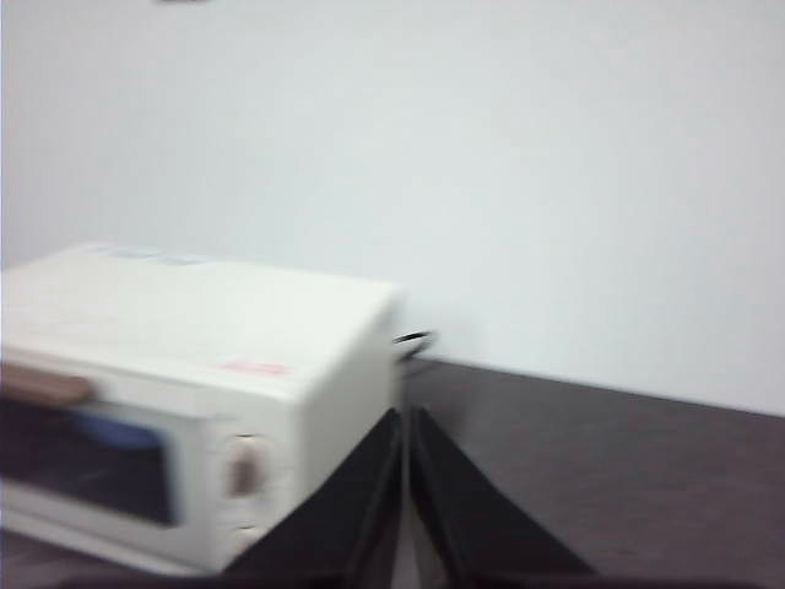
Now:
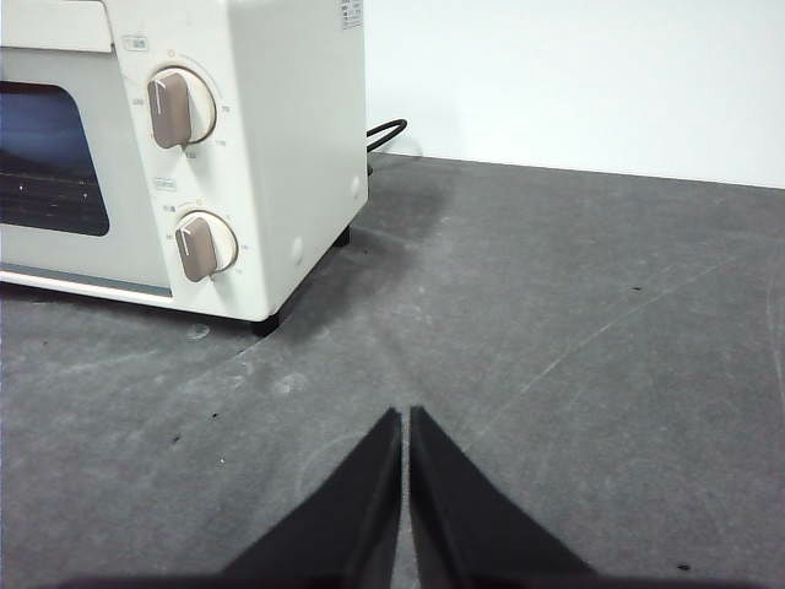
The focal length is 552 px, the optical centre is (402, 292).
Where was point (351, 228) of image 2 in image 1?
hidden
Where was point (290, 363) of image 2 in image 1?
out of view
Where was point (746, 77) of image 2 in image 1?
[739, 320]
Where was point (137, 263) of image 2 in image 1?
[197, 553]
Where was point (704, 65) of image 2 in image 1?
[700, 308]
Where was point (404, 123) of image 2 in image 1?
[434, 334]
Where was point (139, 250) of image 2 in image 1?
[199, 545]
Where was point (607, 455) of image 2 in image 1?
out of view
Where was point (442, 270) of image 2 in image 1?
hidden
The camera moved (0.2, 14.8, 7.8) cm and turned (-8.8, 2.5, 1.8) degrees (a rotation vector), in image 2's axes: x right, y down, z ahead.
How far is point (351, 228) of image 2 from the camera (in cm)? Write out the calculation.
Same point in image 1: hidden, so can't triangulate
Depth by eye: about 52.0 cm
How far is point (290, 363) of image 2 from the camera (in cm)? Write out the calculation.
Same point in image 1: out of view, so can't triangulate
Depth by eye: about 34.4 cm
